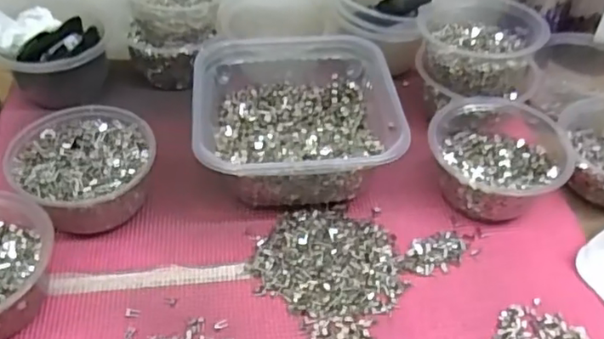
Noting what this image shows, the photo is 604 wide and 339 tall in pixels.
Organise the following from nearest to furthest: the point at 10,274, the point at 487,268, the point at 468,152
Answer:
the point at 10,274 → the point at 487,268 → the point at 468,152

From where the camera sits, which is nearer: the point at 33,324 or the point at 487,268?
the point at 33,324

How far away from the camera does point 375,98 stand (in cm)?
53.1

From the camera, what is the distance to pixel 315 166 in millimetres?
466

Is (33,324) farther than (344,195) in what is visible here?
No

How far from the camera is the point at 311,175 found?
1.539 feet

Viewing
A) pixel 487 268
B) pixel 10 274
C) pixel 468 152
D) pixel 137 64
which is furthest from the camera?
pixel 137 64

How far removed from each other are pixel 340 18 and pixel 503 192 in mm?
256

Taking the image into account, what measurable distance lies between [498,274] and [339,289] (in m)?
0.13

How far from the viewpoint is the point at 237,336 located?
0.43m

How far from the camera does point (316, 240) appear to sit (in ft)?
1.56

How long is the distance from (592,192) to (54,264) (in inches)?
18.03

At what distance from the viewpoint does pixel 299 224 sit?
48.7 cm

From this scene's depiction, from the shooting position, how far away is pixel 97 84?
2.030ft

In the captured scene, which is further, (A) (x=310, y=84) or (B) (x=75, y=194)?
(A) (x=310, y=84)

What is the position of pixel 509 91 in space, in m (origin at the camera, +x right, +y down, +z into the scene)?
(0.201, -0.076, 0.573)

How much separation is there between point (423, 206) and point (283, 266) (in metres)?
0.14

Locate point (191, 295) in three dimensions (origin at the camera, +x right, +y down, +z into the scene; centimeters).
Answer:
(-8.4, 9.6, 44.9)

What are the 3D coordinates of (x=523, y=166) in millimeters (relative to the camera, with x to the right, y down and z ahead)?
(191, -2, 511)

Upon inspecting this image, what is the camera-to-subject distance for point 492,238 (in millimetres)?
494

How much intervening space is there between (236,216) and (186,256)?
0.180 feet

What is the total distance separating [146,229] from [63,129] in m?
0.11

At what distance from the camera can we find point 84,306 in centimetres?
43.9
